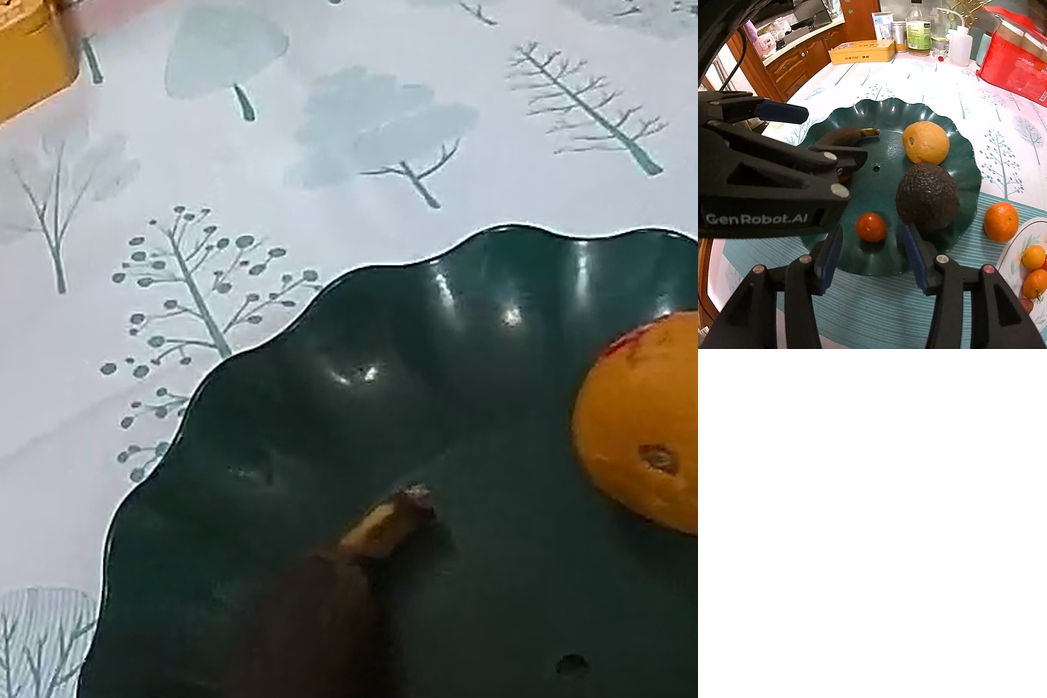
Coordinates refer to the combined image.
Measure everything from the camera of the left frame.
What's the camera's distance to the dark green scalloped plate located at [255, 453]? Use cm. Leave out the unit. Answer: 22.0
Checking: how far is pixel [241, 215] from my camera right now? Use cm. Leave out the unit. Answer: 29.9
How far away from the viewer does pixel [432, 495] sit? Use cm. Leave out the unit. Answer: 21.4
